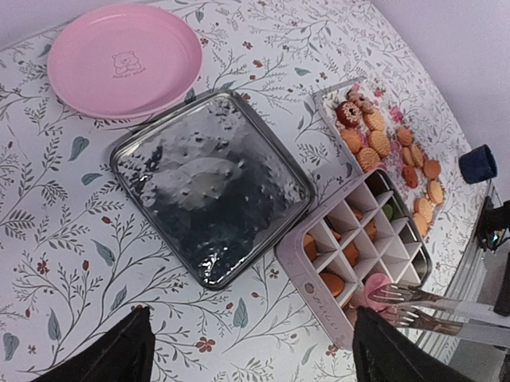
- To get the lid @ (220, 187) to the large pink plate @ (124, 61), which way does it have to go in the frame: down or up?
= up
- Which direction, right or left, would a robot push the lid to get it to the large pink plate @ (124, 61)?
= left
